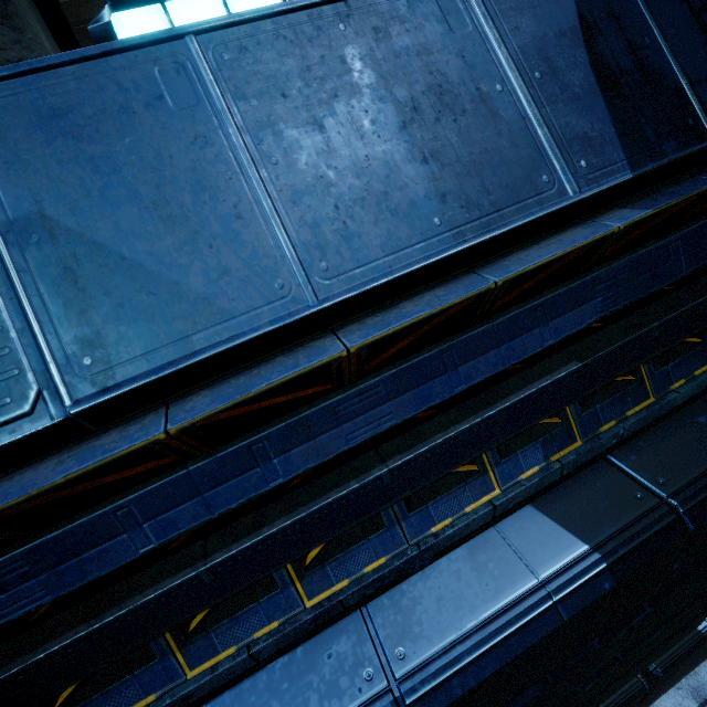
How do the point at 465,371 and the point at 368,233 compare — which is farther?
the point at 465,371

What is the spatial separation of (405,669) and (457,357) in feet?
4.23

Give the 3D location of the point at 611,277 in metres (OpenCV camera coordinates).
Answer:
(1.00, -0.29, 1.37)

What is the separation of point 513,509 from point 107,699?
185 centimetres

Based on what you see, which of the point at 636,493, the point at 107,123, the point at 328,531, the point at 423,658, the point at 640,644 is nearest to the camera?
the point at 107,123

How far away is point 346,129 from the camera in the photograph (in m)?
1.07

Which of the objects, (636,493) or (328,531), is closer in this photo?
(328,531)

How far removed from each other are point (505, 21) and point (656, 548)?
2237mm

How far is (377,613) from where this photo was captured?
1.61 meters

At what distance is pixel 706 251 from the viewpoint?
1491 mm

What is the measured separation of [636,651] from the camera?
282 cm

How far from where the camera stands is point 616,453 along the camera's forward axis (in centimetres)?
194

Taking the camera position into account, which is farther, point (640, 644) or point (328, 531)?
point (640, 644)

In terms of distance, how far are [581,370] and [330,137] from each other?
4.37ft

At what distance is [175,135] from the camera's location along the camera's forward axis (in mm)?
984

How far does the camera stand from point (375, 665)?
1.46m

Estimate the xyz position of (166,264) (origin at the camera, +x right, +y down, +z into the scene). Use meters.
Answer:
(-0.50, -0.24, 0.94)

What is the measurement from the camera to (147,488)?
102 centimetres

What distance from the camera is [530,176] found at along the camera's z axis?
1.15 metres

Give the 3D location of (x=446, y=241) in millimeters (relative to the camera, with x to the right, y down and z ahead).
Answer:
(284, -341, 1075)

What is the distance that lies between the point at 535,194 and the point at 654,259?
69 cm

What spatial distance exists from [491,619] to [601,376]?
3.78ft

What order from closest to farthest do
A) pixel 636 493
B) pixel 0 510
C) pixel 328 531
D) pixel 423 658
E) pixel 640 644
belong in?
pixel 0 510
pixel 328 531
pixel 423 658
pixel 636 493
pixel 640 644
